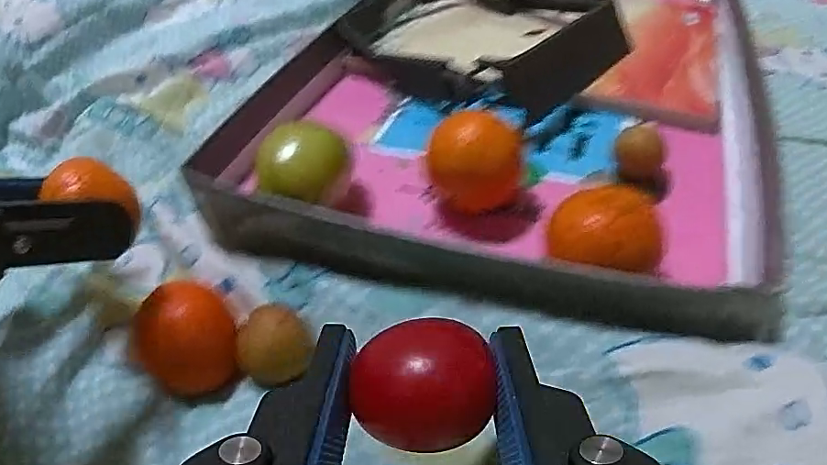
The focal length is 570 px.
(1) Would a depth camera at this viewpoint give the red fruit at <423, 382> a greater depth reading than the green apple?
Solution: No
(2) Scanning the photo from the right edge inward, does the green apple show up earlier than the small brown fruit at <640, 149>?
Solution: No
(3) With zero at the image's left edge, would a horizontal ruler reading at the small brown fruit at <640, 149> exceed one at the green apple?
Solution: Yes
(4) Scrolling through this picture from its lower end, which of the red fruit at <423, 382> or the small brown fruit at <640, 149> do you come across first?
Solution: The red fruit
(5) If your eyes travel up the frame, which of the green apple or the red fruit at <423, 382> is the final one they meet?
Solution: The green apple
